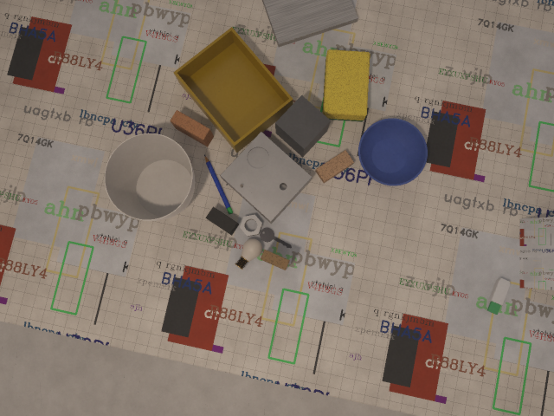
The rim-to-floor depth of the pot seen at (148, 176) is 4.2 inches.
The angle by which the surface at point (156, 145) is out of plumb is 8 degrees.
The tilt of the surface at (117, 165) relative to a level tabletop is 83 degrees.
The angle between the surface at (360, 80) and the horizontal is 0 degrees.
